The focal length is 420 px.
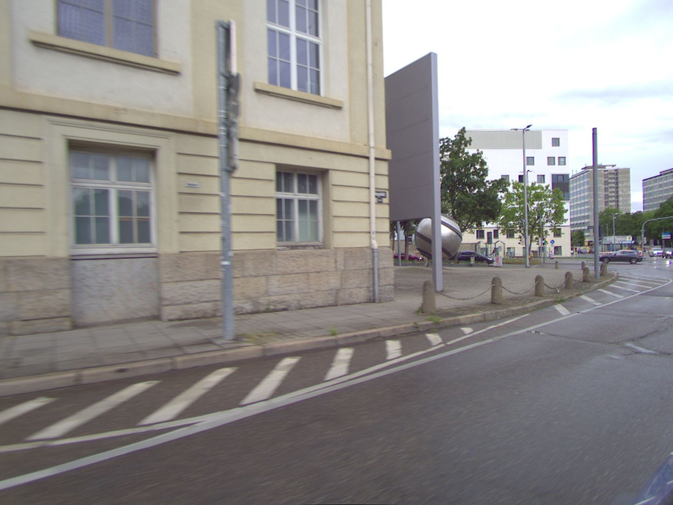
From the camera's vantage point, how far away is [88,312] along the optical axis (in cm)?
789

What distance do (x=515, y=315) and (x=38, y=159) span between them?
10.3 meters

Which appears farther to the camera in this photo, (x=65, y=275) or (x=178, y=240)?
(x=178, y=240)

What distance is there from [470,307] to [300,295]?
417 centimetres

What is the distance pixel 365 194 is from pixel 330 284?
2569 mm

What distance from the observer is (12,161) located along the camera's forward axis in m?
7.12

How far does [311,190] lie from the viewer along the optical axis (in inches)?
427

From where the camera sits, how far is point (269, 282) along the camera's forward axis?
378 inches

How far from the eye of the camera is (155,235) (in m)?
8.69

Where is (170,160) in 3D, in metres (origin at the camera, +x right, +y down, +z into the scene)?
(-3.34, -1.79, 8.48)

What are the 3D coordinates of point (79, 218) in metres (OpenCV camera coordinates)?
(-4.84, -0.63, 8.04)

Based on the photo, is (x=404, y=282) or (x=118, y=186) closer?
(x=118, y=186)

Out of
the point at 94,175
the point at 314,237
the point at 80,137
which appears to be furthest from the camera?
the point at 314,237

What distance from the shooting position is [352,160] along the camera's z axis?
1096cm

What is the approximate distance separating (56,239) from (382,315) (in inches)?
247

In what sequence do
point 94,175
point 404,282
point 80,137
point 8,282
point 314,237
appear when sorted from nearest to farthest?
point 8,282 < point 80,137 < point 94,175 < point 314,237 < point 404,282

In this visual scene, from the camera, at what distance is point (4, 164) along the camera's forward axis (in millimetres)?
7041

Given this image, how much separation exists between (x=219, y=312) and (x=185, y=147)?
3.36m

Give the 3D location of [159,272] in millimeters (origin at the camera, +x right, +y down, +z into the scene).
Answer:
(-3574, 375, 8573)

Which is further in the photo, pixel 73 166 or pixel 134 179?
pixel 134 179

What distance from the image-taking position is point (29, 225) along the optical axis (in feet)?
23.7

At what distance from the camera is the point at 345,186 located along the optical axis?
35.5 ft

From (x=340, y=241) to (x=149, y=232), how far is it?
14.6ft
